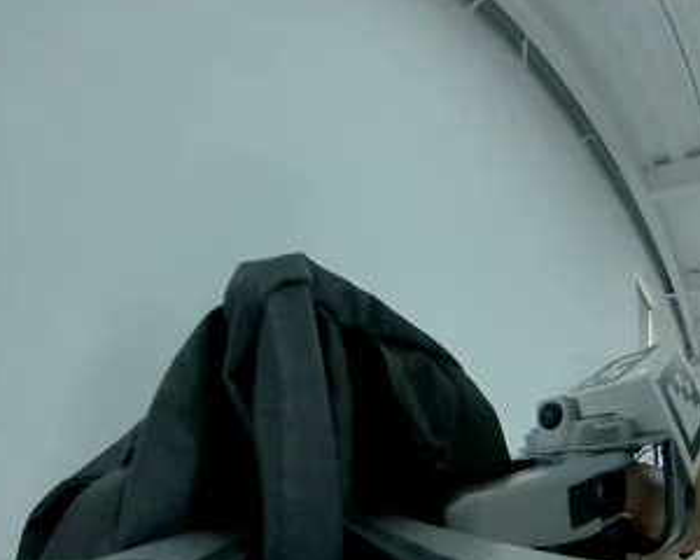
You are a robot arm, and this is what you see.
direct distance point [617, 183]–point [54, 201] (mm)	2844
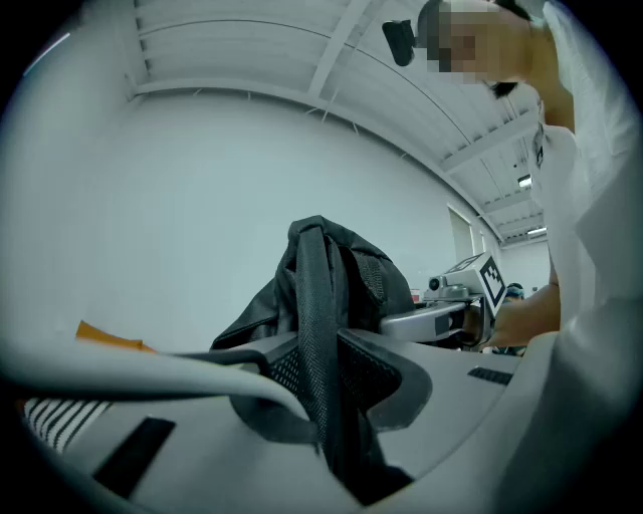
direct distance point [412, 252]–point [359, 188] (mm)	741
